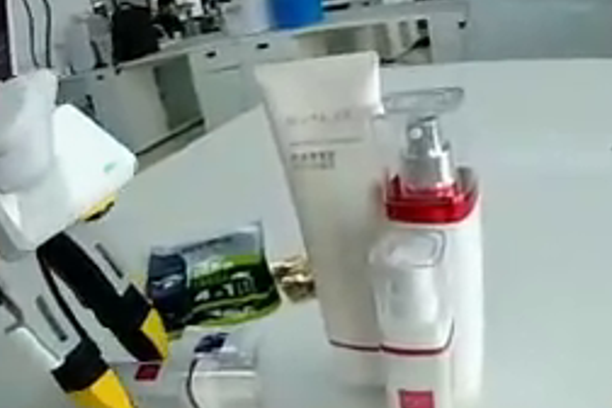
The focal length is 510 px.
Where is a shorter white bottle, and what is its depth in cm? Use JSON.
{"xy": [414, 297], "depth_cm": 18.5}
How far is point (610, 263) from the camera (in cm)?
33.1
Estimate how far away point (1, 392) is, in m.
0.335
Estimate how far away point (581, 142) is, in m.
0.542
